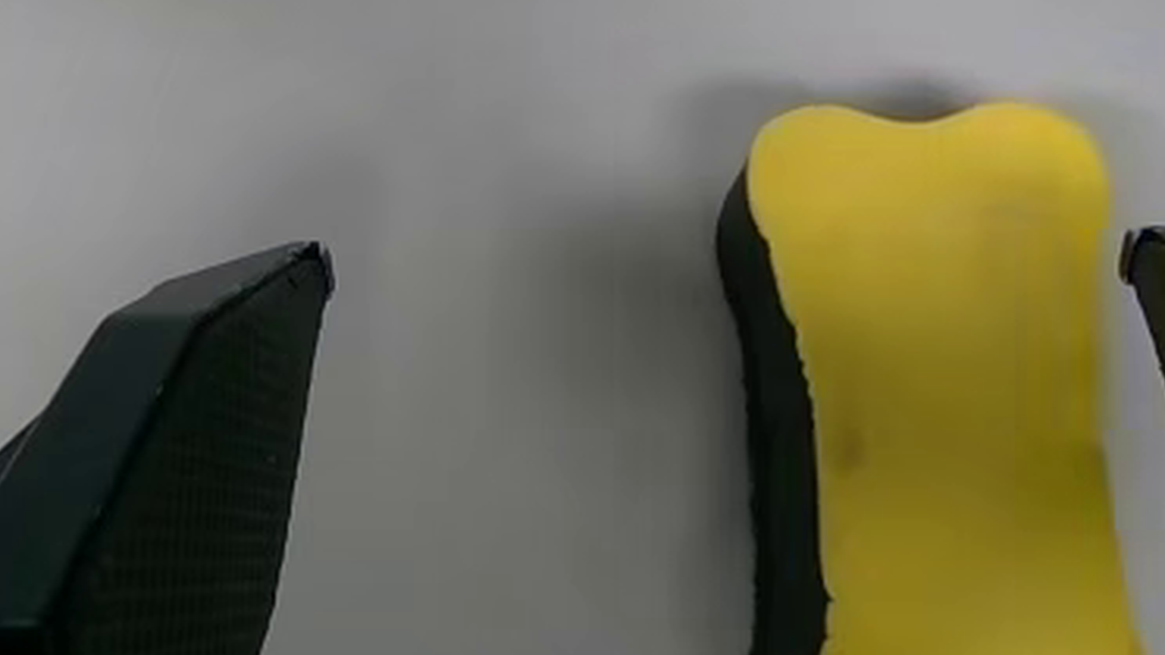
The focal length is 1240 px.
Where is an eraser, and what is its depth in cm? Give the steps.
Pixel: (953, 459)
Edges: (753, 501), (1106, 483)
Size in the image = √((1106 − 753)² + (501 − 483)²) = 353 px
True size ≈ 3.5 cm
Depth = focal length × true size ÷ size in the image = 1240 × 3.5 ÷ 353 = 12.3 cm
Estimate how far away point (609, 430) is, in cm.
13.4
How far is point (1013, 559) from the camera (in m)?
0.113
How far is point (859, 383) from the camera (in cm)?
11.6
